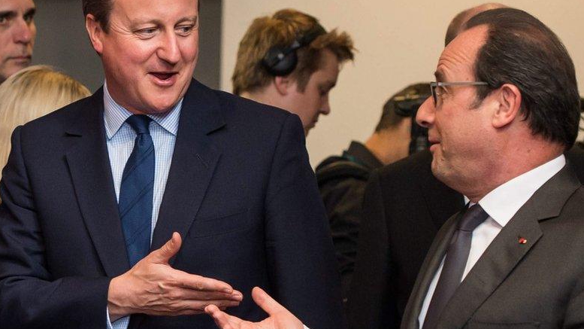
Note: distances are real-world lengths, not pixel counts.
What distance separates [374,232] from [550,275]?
82cm

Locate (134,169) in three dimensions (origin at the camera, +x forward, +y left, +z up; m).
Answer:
(1.91, 0.31, -0.01)

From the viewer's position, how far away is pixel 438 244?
188 centimetres

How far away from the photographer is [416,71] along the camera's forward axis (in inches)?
181

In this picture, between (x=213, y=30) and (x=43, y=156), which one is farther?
(x=213, y=30)

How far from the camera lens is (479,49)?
5.71 ft

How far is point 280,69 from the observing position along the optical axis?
3.18m

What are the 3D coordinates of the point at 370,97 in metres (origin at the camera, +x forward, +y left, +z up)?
(4.66, -0.38, 0.32)

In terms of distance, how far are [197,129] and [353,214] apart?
1012mm

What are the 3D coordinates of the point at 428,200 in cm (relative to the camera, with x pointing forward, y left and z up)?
(233, -33, -9)

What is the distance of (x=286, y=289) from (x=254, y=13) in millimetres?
3081

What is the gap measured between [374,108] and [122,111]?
2.80m

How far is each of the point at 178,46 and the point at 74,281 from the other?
49cm

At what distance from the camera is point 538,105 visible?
167cm

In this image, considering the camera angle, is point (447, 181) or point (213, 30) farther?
point (213, 30)

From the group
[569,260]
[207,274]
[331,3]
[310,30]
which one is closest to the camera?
[569,260]

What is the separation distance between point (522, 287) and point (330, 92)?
10.4 ft

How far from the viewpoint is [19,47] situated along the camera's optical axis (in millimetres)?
3393

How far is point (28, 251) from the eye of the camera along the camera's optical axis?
1913mm

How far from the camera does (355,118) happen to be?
4.68m

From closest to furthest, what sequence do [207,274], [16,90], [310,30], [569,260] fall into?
1. [569,260]
2. [207,274]
3. [16,90]
4. [310,30]

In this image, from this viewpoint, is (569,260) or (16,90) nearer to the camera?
(569,260)

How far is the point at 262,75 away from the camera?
10.6 ft
